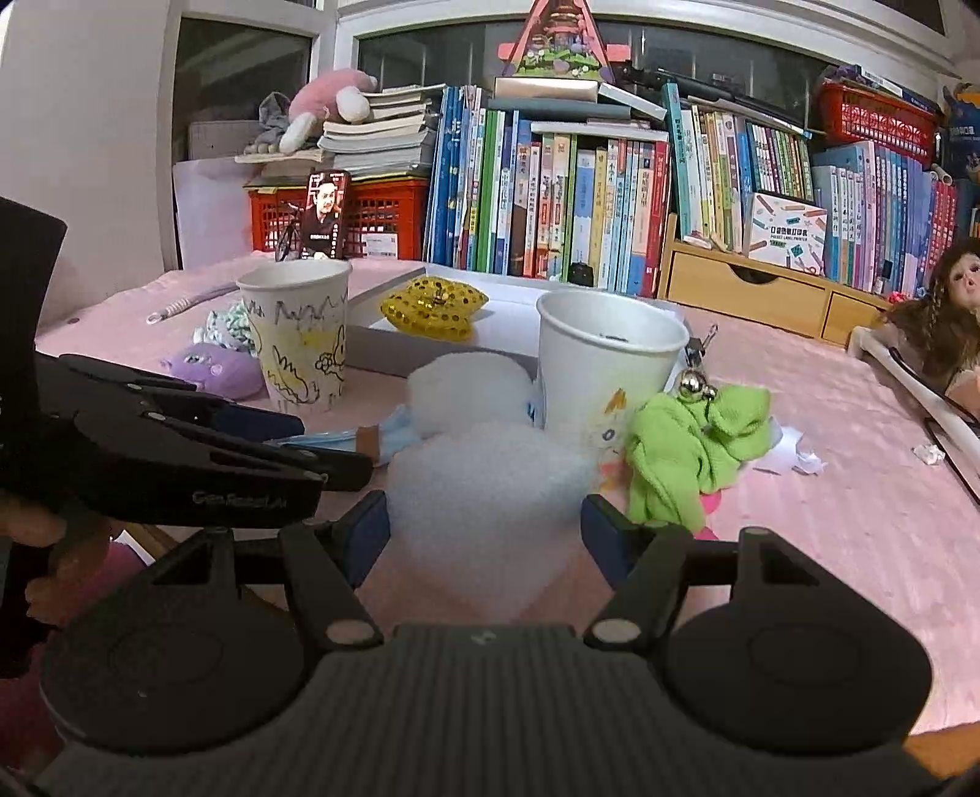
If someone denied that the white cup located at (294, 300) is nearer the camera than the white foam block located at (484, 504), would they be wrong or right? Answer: right
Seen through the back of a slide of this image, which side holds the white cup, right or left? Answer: right
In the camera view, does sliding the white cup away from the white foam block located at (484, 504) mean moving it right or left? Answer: left
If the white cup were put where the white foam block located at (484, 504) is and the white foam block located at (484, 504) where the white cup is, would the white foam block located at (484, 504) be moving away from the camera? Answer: yes
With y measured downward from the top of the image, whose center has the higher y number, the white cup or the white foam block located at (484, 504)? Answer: the white foam block
